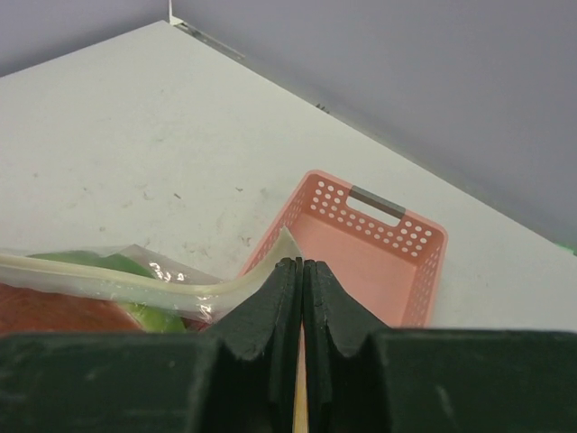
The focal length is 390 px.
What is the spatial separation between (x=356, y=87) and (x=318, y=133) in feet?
0.42

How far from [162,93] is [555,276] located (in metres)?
0.75

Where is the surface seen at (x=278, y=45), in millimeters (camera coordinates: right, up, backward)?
(-21, 355, -813)

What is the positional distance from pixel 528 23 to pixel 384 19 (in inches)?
8.74

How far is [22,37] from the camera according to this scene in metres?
0.69

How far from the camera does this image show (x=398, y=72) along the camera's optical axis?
0.69 m

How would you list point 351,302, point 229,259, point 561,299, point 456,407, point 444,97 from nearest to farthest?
point 456,407 → point 351,302 → point 229,259 → point 561,299 → point 444,97

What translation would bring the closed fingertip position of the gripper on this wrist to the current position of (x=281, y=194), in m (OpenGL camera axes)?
(-0.015, 0.053, -0.472)

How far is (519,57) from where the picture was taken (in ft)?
1.84

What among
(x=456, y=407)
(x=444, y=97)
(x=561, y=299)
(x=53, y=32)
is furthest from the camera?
(x=53, y=32)

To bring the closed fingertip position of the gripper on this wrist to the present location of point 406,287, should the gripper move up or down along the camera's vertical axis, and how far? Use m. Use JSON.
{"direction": "down", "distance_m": 0.082}

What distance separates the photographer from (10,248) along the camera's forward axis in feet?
1.60

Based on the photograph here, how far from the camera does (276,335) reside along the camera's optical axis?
0.249 ft

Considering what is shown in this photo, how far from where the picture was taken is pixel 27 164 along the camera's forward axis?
1.877ft

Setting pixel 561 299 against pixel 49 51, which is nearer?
pixel 561 299

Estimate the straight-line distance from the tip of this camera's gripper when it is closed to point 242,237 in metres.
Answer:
0.41

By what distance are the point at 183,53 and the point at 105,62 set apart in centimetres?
15.5

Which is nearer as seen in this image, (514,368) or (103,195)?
(514,368)

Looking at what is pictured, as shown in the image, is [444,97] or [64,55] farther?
[64,55]

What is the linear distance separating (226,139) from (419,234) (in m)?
0.36

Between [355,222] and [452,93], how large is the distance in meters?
0.30

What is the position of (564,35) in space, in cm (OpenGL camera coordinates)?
(38.1, 25.0, -51.3)

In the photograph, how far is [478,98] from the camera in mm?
635

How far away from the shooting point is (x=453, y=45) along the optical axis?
1.996 ft

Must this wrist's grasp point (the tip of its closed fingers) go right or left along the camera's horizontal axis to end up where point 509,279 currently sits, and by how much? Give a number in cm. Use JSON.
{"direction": "right", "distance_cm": 34.2}

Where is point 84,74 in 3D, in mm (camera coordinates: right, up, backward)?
(-368, 257, -722)

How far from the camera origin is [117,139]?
2.082ft
